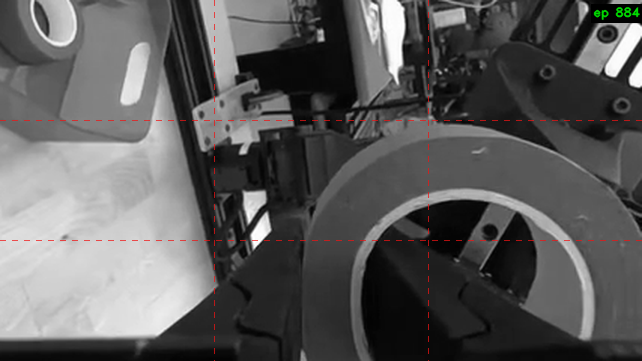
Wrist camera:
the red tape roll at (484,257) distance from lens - 188 millimetres.
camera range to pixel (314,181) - 508 millimetres.
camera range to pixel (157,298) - 466 millimetres.
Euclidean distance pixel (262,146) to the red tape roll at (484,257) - 374 millimetres.
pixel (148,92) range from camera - 349 millimetres.
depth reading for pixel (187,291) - 515 millimetres.
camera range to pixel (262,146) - 533 millimetres.
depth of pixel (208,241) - 561 millimetres.
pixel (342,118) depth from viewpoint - 770 millimetres.
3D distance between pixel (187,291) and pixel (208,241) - 67 millimetres.
